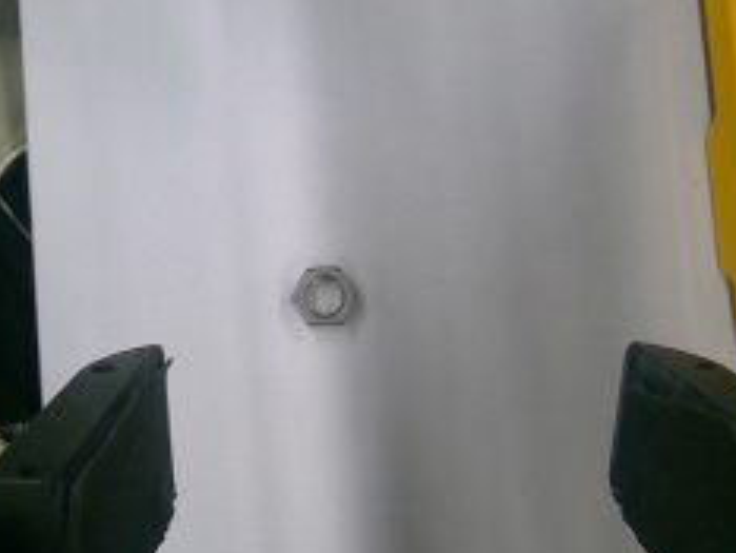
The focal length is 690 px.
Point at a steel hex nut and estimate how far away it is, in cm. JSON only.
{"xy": [323, 298], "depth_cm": 25.1}
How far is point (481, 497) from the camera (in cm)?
25.1
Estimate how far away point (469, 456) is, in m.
0.251
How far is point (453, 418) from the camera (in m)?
0.251
